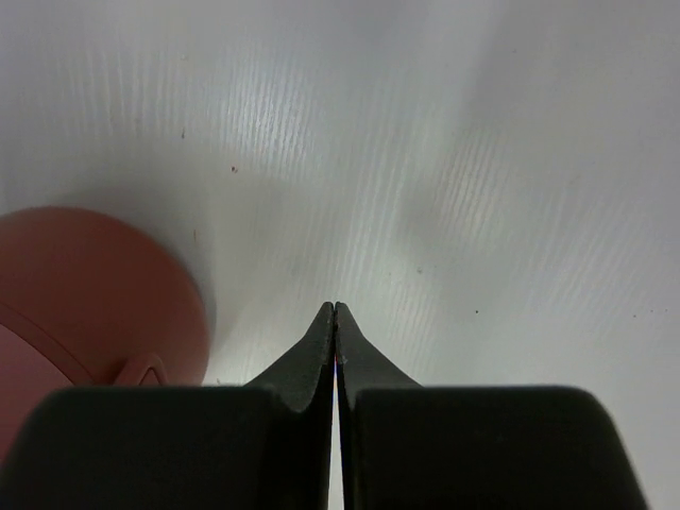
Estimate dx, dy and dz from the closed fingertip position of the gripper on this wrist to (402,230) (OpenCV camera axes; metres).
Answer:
(0.033, -0.033, 0.055)

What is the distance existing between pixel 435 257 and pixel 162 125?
14.8 centimetres

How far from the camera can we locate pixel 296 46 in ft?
0.581

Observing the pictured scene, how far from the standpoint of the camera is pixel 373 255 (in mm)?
212

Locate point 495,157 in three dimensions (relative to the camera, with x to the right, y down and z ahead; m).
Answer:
(0.070, -0.044, 0.185)

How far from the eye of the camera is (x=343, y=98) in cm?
18.3

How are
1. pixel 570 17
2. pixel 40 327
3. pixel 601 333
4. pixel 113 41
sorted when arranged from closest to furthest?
1. pixel 40 327
2. pixel 570 17
3. pixel 113 41
4. pixel 601 333

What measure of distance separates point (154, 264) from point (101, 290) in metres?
0.039

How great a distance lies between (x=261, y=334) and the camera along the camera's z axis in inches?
9.50

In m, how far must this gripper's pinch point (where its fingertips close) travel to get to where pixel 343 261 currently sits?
0.069

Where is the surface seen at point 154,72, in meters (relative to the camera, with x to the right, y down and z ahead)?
(-0.085, -0.084, 0.190)

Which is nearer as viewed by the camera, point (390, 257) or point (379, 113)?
point (379, 113)

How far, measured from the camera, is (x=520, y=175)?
0.611 feet

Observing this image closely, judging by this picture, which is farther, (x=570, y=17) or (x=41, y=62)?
(x=41, y=62)

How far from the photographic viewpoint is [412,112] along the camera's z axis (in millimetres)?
182

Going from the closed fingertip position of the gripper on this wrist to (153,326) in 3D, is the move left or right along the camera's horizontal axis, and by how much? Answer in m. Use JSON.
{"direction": "left", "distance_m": 0.078}

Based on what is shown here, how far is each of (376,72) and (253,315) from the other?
14.2 cm

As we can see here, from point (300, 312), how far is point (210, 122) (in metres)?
0.109

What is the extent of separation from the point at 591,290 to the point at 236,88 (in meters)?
0.195

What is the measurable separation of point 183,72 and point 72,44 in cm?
5.4

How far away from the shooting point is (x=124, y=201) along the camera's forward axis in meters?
0.218

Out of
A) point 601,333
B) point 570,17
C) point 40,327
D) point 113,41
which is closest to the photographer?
point 40,327

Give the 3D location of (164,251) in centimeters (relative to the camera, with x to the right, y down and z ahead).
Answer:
(-9.3, -0.2, 22.1)

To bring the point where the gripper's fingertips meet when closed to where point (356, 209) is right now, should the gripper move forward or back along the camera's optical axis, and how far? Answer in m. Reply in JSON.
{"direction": "forward", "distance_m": 0.054}

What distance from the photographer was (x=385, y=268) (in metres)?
0.213

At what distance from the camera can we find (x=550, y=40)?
0.538 feet

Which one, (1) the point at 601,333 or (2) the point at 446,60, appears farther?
(1) the point at 601,333
